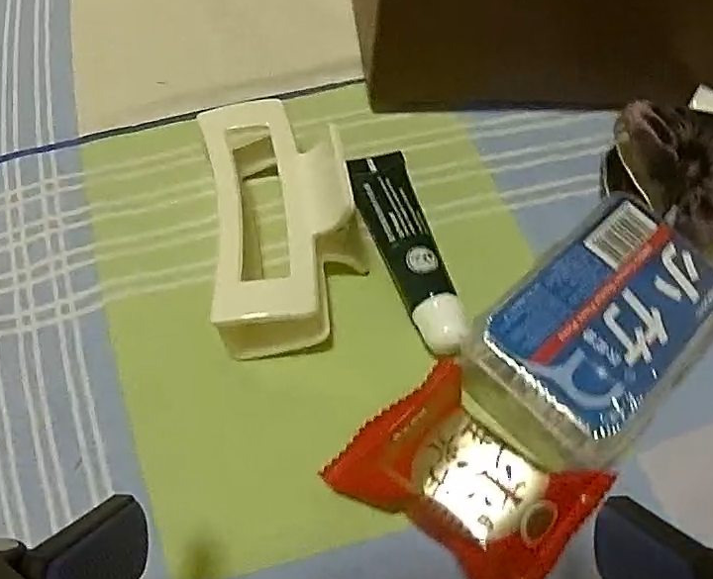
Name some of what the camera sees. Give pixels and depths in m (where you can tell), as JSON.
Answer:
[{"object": "clear blue-labelled tissue pack", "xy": [613, 329]}, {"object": "tabletop", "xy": [9, 210], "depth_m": 0.251}, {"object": "red foil packet", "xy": [464, 487], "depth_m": 0.189}]

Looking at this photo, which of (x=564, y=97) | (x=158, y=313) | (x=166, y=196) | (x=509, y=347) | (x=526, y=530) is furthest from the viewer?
(x=564, y=97)

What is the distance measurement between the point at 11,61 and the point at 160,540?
0.213 metres

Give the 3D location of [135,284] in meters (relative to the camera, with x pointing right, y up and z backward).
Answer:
(-0.074, 0.002, -0.240)

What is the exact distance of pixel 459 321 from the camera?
225 mm

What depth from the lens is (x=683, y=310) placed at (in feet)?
0.698

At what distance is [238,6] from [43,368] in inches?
7.02

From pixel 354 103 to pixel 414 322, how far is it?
0.101 m

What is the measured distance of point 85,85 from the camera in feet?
0.921

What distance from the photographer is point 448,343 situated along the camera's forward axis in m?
0.225

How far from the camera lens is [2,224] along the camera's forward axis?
248 millimetres

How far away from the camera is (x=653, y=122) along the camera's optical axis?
24.5cm

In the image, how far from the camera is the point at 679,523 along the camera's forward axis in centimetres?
20.9

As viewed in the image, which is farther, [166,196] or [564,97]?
[564,97]

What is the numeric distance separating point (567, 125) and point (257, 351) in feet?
0.516

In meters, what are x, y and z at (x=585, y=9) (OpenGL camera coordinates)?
(0.081, 0.101, -0.241)

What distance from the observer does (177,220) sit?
0.253m

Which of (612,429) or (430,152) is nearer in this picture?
(612,429)
